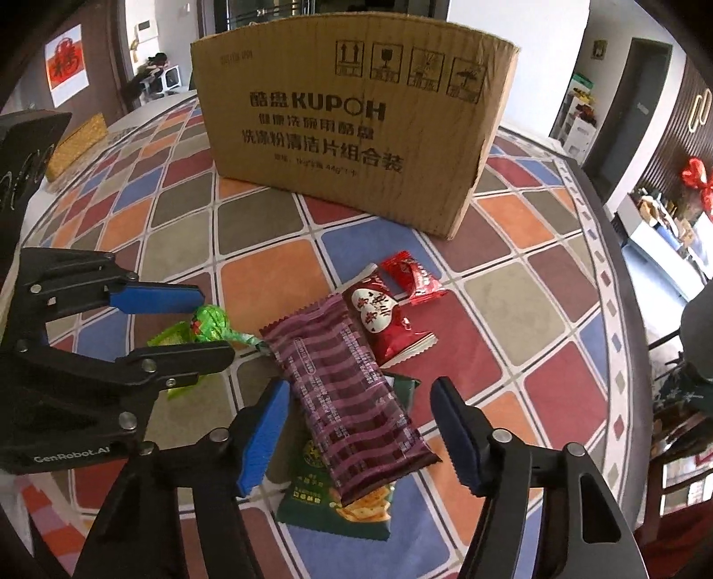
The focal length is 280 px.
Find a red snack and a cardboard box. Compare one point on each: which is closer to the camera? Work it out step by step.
Red snack: at (422, 288), depth ≈ 15.7 cm
Cardboard box: at (377, 113), depth ≈ 13.0 cm
Compare the depths: 13.0 < 15.7
Closer to the camera: cardboard box
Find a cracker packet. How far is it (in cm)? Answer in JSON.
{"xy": [310, 503], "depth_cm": 9.9}
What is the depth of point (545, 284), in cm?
18.2
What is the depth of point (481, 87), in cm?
9.3
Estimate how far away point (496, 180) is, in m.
0.26
